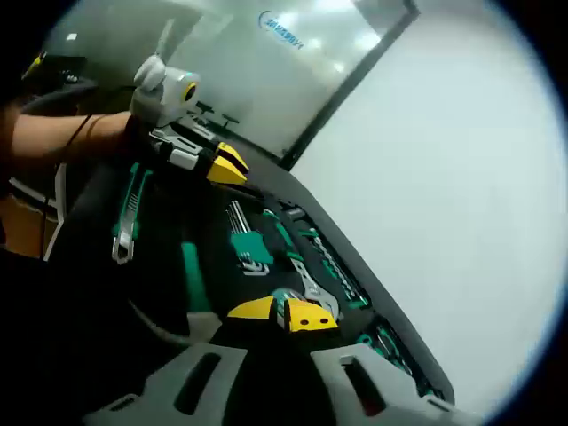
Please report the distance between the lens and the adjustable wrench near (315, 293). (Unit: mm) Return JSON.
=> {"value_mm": 206}
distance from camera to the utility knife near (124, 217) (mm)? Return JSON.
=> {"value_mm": 121}
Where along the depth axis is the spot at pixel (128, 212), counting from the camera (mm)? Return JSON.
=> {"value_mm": 127}
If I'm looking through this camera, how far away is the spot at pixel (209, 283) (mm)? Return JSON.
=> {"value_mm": 136}
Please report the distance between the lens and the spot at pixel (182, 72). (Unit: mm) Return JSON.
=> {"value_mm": 146}
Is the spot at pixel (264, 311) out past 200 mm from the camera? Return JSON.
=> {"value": false}
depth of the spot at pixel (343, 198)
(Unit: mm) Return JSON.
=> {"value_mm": 688}
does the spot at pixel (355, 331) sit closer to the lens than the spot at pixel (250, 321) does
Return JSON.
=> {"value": false}
